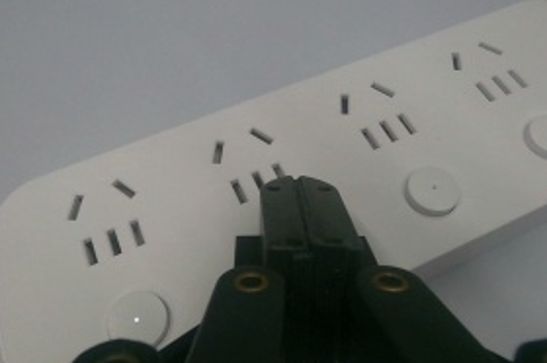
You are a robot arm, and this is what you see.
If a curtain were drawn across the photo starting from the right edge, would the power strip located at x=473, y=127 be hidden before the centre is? yes
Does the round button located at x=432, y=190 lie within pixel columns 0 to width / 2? no
